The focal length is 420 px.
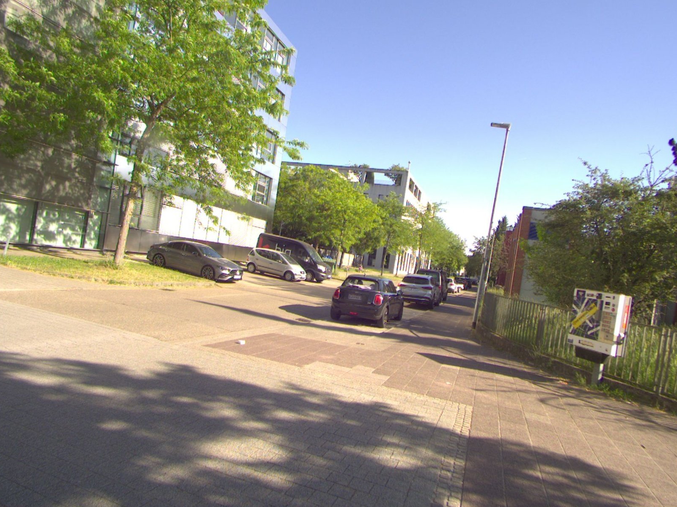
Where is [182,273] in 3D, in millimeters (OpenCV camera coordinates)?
(-6628, 834, 17701)

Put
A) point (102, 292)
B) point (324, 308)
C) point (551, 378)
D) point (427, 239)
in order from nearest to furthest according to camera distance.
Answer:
point (551, 378) < point (102, 292) < point (324, 308) < point (427, 239)

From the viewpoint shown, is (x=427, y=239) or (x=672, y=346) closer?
(x=672, y=346)

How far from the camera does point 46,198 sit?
1634 centimetres

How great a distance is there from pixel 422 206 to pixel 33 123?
2550 inches

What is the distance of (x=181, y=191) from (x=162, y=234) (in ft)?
19.9

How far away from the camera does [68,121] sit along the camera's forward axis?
1213cm

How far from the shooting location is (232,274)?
18139mm

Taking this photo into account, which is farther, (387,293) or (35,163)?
(35,163)

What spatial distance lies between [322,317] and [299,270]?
12217 millimetres

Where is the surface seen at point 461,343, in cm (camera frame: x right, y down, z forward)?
(319, 224, 1074)

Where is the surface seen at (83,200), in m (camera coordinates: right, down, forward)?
(-10.86, -2.17, 17.78)

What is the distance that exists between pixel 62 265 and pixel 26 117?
4544 millimetres

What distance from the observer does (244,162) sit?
18009mm

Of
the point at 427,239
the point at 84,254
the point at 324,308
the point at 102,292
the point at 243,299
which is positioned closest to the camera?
the point at 102,292

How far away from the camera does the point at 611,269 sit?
13688 mm

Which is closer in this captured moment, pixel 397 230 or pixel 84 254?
pixel 84 254

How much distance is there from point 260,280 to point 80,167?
31.7 ft

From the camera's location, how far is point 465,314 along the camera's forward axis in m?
20.1

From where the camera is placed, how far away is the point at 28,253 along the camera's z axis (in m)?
15.1

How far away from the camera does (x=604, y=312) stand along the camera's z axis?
729cm

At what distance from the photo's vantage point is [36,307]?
310 inches

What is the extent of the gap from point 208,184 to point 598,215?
47.8ft
